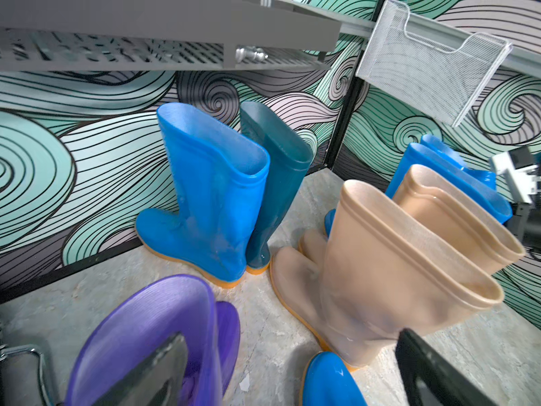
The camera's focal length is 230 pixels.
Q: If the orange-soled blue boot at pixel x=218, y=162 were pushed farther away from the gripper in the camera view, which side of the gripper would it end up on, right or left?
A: Left
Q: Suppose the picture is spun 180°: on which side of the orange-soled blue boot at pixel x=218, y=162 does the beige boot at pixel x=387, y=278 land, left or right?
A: Left
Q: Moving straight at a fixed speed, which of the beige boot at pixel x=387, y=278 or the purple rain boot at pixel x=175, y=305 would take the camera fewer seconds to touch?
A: The purple rain boot
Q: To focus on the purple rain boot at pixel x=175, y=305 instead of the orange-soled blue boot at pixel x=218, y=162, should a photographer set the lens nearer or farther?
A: Nearer
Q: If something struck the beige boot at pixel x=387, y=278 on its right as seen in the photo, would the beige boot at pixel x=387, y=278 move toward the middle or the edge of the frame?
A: The middle
